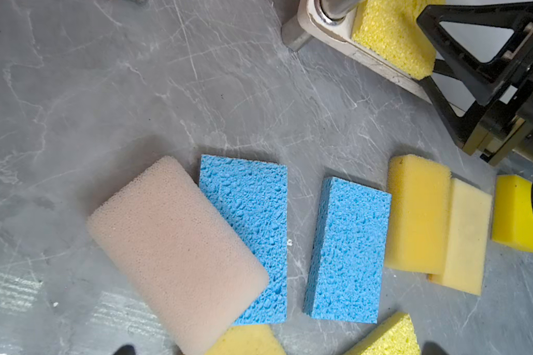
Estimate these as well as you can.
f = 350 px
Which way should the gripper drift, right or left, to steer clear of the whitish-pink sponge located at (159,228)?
Right

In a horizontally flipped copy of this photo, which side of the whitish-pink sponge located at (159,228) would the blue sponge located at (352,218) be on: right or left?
Left

